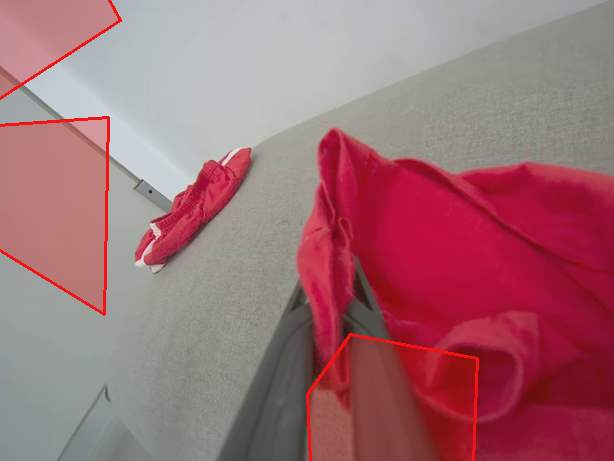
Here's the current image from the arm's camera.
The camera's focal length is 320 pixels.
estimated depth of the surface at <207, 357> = 282 mm
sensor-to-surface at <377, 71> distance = 567 mm
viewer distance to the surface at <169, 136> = 1058 mm
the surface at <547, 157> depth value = 181 mm
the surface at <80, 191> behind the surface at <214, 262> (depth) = 670 mm
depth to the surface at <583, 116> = 184 mm
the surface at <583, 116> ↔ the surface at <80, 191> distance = 1236 mm
